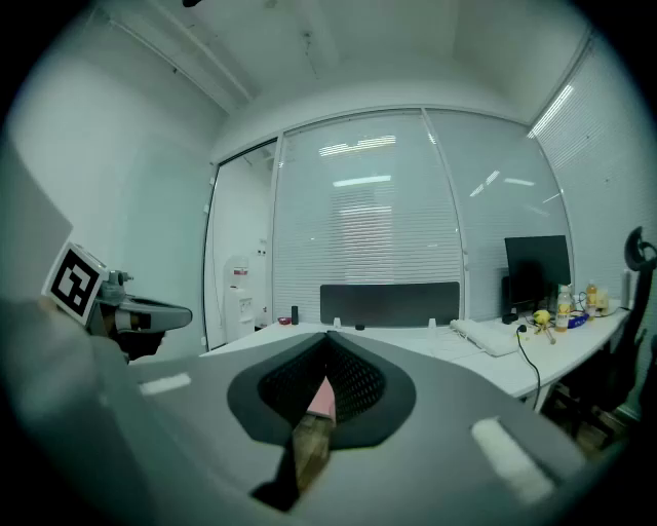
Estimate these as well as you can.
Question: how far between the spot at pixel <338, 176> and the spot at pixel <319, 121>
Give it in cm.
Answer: about 64.3cm

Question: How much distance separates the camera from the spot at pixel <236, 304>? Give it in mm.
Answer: about 1885mm

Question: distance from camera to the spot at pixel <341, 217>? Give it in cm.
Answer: about 97.0cm

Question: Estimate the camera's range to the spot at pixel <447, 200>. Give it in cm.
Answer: about 78.0cm

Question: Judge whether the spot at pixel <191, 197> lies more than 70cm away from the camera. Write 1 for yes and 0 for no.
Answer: 1

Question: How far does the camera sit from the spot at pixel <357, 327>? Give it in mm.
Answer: about 826mm

